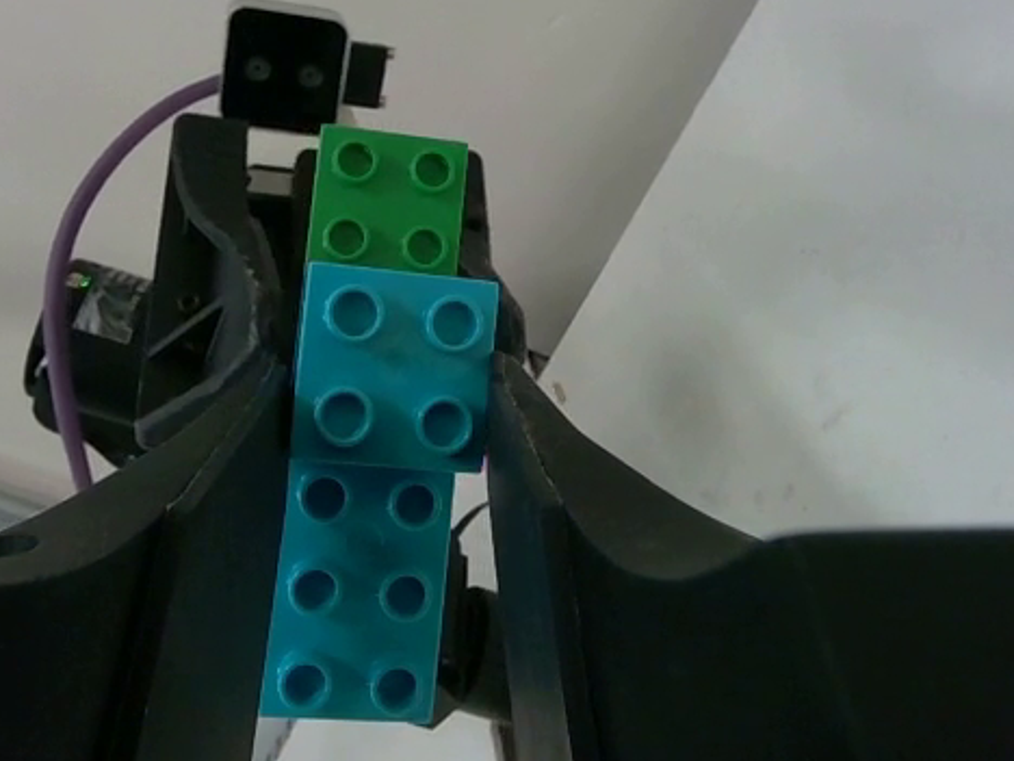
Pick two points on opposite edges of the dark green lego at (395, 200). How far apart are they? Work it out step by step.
Actual size ≈ 2.9 cm
Endpoints: (316, 191), (462, 209)
Apparent size = sqrt((462 - 316)^2 + (209 - 191)^2) = 147 px
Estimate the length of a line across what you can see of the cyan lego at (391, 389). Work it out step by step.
Actual size ≈ 3.1 cm
Endpoints: (385, 464), (402, 274)
Apparent size = sqrt((402 - 385)^2 + (464 - 274)^2) = 191 px
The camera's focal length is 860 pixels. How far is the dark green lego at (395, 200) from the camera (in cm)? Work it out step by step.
Distance = focal length * actual size / apparent size = 860 * 2.9 / 147 = 17.0 cm
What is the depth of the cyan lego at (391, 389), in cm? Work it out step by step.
Distance = focal length * actual size / apparent size = 860 * 3.1 / 191 = 14.0 cm
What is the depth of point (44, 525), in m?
0.079
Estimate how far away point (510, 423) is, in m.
0.109
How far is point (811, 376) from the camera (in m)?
0.378
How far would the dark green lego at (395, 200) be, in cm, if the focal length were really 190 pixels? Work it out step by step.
Distance = focal length * actual size / apparent size = 190 * 2.9 / 147 = 3.7 cm
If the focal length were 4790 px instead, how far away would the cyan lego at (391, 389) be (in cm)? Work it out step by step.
Distance = focal length * actual size / apparent size = 4790 * 3.1 / 191 = 77.7 cm
